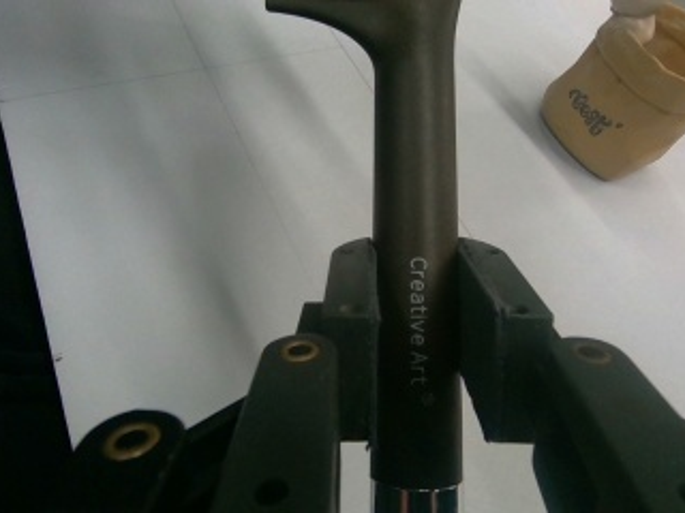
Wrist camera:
If you measured straight from the spot at pixel <617, 263> to the tan cup at pixel <647, 90> with a ruler, what would you get, in centimeters? Leave out the unit. Answer "absent" if you can't see it.
Answer:
9.5
